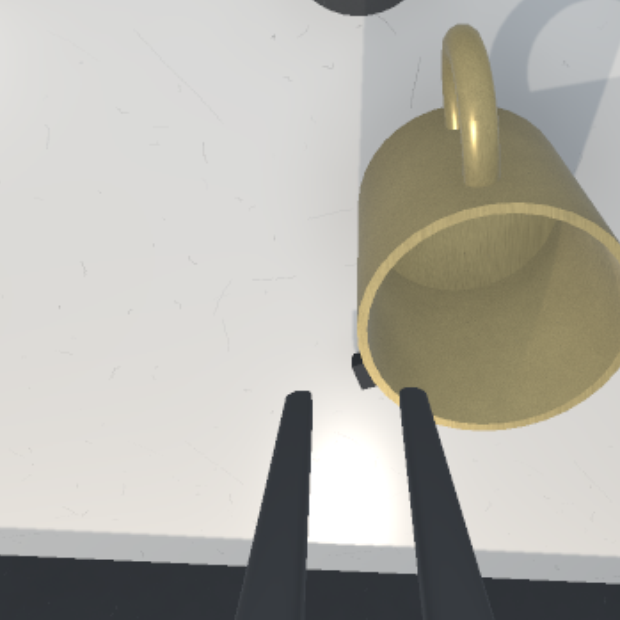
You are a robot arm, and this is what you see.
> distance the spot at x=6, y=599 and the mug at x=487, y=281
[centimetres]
Close to 60.0 cm.
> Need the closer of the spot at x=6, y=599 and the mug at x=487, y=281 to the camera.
The mug at x=487, y=281 is closest.
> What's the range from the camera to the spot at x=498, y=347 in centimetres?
Around 23.7 cm.
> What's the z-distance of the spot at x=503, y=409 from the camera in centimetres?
The depth is 21.2 cm.
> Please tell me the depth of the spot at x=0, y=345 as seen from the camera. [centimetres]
It's about 31.3 cm away.
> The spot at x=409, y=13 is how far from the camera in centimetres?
That's 21.5 cm.
